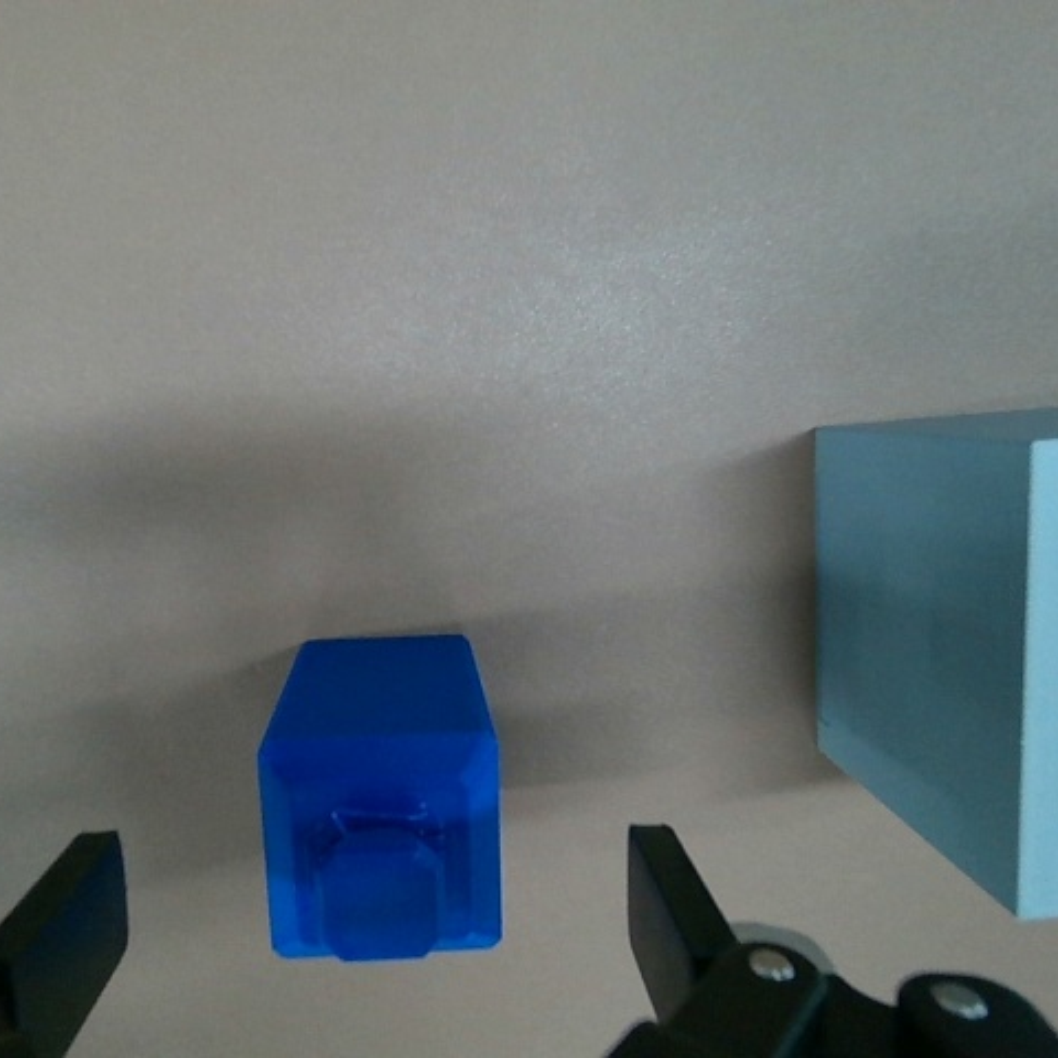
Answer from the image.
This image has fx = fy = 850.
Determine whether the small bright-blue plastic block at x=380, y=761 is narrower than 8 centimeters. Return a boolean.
true

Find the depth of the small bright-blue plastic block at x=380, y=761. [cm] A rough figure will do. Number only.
16

